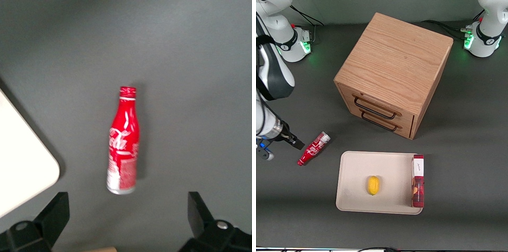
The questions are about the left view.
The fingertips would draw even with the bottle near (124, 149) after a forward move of 0.175 m.
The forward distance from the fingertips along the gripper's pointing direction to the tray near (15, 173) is 0.223 m.
